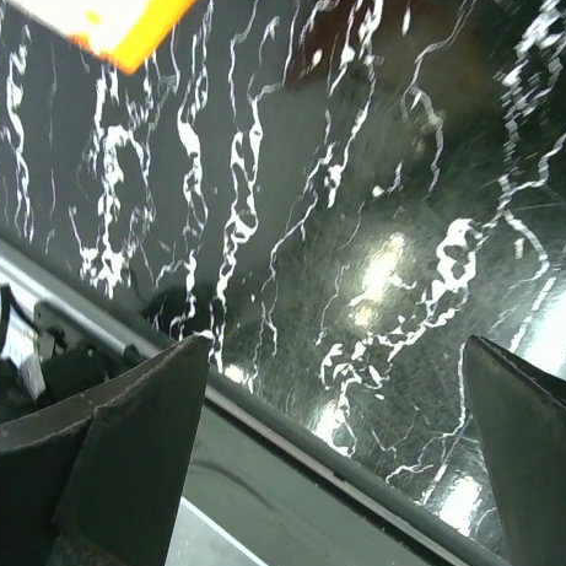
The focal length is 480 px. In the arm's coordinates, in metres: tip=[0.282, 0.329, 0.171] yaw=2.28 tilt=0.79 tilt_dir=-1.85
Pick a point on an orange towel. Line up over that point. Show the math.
Orange towel: pixel (127, 17)
Going straight down, the gripper lands at: (467, 262)
Gap right in the picture ≈ -0.144 m
Gap up in the picture ≈ 0.127 m
Picture right, in the arm's axes = (cos(yaw), sin(yaw)) = (cos(2.28), sin(2.28)) = (-0.651, 0.759)
Picture up, in the arm's axes = (-sin(yaw), cos(yaw)) = (-0.759, -0.651)
Move = gap right × picture right + gap up × picture up = -0.144 × (-0.651, 0.759) + 0.127 × (-0.759, -0.651) = (-0.003, -0.192) m
Goal = tip + move = (0.282, 0.329) + (-0.003, -0.192) = (0.279, 0.137) m
Distance to move = √((-0.003)² + (-0.192)²) = 0.192 m
Lined up to begin with (within 0.02 m)? 0.192 ≥ 0.02, so no
